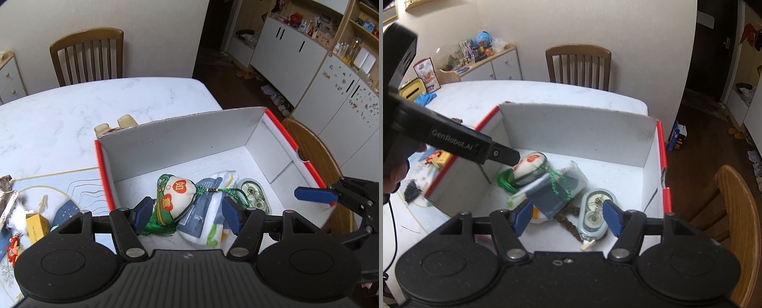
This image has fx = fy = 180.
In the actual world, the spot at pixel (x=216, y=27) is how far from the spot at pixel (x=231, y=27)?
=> 24.8 cm
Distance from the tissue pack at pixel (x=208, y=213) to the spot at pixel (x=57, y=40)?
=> 121.5 cm
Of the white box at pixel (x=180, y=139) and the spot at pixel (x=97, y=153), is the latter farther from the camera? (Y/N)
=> N
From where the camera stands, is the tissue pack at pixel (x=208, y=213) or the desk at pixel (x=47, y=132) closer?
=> The tissue pack
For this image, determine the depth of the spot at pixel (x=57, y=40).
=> 66.8 cm
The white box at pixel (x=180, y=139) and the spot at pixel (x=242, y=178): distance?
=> 14.5 cm
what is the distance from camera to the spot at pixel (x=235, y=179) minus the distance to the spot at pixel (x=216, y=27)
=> -203.8 cm
